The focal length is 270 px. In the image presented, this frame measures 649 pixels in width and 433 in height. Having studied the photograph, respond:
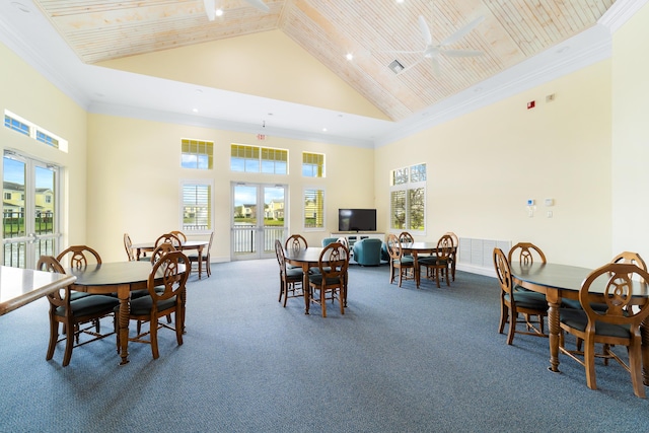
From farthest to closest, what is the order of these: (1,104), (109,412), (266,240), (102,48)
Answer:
(266,240) > (102,48) > (1,104) > (109,412)

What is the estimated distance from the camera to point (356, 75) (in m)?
7.00

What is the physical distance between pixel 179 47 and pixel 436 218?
286 inches

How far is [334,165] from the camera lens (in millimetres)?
9375

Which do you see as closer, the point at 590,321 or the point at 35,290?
the point at 35,290

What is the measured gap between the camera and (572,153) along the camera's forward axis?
15.6 ft

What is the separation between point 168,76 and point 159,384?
18.7 ft

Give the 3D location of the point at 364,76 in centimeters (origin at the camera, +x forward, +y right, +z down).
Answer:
(689, 101, -354)

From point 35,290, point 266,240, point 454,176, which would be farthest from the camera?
point 266,240

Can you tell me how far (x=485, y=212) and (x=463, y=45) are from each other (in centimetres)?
344

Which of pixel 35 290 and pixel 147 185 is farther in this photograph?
pixel 147 185

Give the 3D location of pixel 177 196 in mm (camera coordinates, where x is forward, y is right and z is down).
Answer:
(7453, -4006, -554)

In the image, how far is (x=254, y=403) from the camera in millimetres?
2016

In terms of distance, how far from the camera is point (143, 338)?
307 centimetres

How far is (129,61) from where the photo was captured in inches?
208

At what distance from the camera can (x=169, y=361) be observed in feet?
8.44

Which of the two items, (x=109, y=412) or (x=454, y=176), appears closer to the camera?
(x=109, y=412)

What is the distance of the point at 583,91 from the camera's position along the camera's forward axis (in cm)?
461

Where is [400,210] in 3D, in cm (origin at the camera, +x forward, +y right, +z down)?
(883, 245, -20)

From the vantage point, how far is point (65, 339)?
2.82 metres

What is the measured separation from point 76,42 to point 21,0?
0.96m

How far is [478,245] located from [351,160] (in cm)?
501

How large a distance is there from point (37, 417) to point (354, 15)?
701 centimetres
